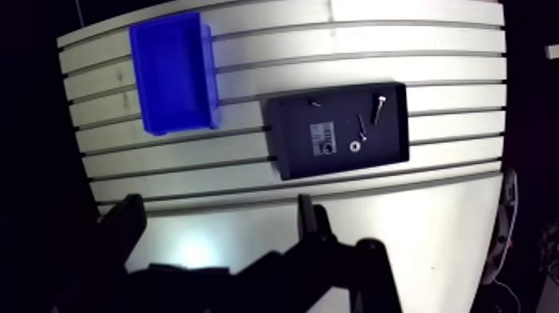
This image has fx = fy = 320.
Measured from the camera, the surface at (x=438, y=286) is 59.5 cm away.
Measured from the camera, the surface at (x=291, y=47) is 45.4 cm away.
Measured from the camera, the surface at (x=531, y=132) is 135.4 cm away.
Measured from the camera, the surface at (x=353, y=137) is 49.4 cm away.
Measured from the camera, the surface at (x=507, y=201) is 52.0 cm away.
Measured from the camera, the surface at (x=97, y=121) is 49.2 cm away.
